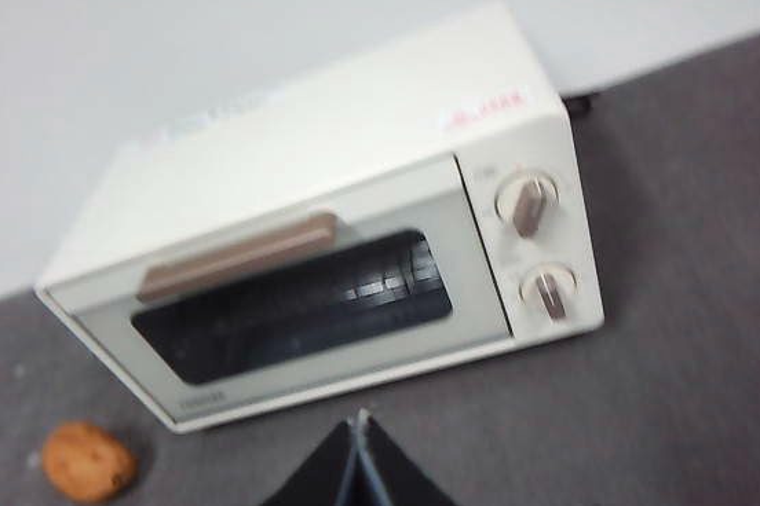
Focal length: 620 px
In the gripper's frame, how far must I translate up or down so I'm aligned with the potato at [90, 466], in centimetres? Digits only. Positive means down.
22.9
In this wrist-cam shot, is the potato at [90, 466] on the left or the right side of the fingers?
left
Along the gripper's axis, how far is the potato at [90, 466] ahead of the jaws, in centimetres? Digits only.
31.6
